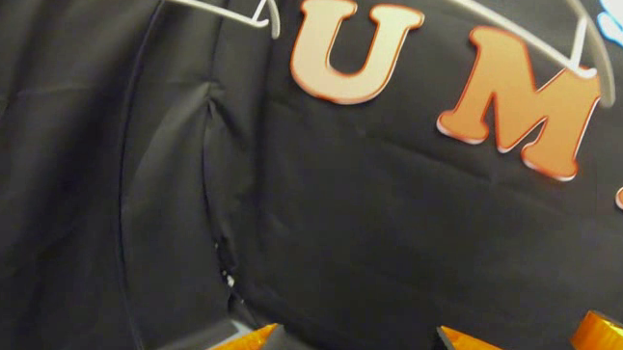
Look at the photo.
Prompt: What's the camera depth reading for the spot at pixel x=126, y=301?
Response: That's 28.3 inches.

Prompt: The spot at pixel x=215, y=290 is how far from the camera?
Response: Depth: 38.6 inches.

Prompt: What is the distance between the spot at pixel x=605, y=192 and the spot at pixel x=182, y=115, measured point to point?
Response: Straight line: 43.9 inches.

